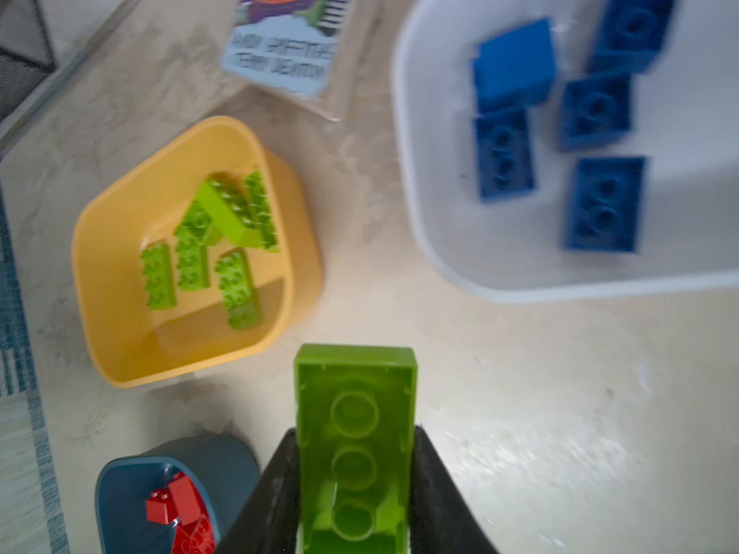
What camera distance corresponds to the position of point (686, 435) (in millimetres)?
190

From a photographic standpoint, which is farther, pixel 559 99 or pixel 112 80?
pixel 112 80

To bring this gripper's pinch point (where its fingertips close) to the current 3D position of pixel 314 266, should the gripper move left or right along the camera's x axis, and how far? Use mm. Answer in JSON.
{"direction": "left", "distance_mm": 41}

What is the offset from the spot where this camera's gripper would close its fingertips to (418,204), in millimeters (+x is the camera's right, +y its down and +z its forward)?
(31, -88, 79)

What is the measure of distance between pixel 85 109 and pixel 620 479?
0.65 m

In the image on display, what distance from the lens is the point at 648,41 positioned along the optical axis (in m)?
0.17

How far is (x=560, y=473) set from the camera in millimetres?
212

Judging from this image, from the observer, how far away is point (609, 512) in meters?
0.20

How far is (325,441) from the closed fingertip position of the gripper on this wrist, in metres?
0.02

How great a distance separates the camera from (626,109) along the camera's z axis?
0.582 feet

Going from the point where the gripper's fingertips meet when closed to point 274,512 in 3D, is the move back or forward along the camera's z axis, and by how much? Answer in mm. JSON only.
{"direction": "back", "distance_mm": 31}

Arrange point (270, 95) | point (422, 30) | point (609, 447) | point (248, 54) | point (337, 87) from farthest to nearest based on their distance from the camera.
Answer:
point (270, 95)
point (248, 54)
point (337, 87)
point (609, 447)
point (422, 30)

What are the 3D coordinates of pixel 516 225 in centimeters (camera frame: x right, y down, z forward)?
(9.7, -3.2, 21.3)

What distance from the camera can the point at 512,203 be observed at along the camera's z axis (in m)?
0.21

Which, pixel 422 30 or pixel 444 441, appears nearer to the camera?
pixel 422 30

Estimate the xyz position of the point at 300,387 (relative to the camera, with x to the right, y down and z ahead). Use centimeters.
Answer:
(-1.7, 2.6, 7.8)

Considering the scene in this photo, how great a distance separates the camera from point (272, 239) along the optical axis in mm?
269

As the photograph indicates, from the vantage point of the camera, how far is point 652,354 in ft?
0.64

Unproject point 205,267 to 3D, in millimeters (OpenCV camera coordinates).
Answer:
(-168, -10, 310)

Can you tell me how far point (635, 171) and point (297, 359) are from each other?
0.20m

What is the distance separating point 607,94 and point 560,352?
14.5cm

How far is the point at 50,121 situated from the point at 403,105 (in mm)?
547

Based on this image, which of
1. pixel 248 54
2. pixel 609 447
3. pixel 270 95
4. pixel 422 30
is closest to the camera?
pixel 422 30

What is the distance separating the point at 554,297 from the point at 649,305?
89mm

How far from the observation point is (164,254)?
12.88 inches

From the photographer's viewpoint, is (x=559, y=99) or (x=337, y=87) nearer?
(x=559, y=99)

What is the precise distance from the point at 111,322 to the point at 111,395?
0.14 m
